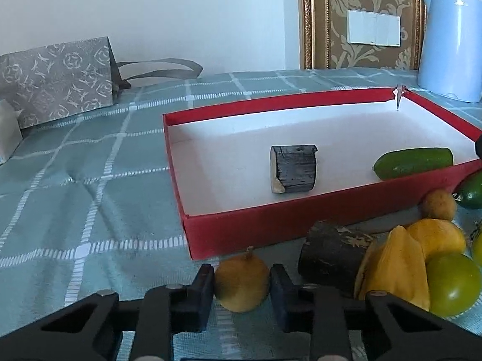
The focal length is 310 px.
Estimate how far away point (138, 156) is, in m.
0.31
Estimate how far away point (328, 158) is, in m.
0.28
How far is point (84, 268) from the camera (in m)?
0.18
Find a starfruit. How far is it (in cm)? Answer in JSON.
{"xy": [396, 272], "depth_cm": 12.6}
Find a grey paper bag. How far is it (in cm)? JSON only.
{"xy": [44, 81], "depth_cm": 41.1}
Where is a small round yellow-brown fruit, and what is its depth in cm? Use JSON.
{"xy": [242, 281], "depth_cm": 13.9}
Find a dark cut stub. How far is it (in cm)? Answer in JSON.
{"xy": [294, 168], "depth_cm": 22.0}
